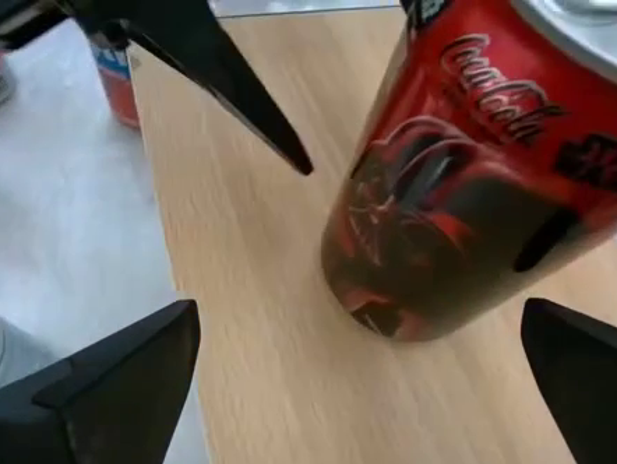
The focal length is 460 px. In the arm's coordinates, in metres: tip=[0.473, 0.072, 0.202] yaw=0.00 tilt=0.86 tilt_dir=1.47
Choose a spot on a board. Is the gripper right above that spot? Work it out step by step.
Board: pixel (279, 280)
Spot straight below the gripper: (331, 379)
Error right in the image ≈ -0.019 m
Error up in the image ≈ 0.036 m
Image right, in the arm's axes = (cos(yaw), sin(yaw)) = (cos(0.00), sin(0.00)) = (1.000, 0.000)
Image up, in the arm's axes = (-sin(yaw), cos(yaw)) = (0.000, 1.000)
Move = error right × image right + error up × image up = -0.019 × (1.000, 0.000) + 0.036 × (0.000, 1.000) = (-0.019, 0.036) m
New position = tip + move = (0.473, 0.072) + (-0.019, 0.036) = (0.454, 0.108) m
Length of the move = √((-0.019)² + 0.036²) = 0.041 m
Lined up (within 0.02 m)? 0.041 ≥ 0.02, so no
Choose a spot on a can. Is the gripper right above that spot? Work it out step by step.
Can: pixel (531, 167)
Spot straight below the gripper: (331, 379)
Error right in the image ≈ 0.027 m
Error up in the image ≈ 0.022 m
Image right, in the arm's axes = (cos(yaw), sin(yaw)) = (cos(0.00), sin(0.00)) = (1.000, 0.000)
Image up, in the arm's axes = (-sin(yaw), cos(yaw)) = (0.000, 1.000)
Move = error right × image right + error up × image up = 0.027 × (1.000, 0.000) + 0.022 × (0.000, 1.000) = (0.027, 0.022) m
New position = tip + move = (0.473, 0.072) + (0.027, 0.022) = (0.500, 0.094) m
Length of the move = √(0.027² + 0.022²) = 0.035 m
Lined up (within 0.02 m)? 0.035 ≥ 0.02, so no
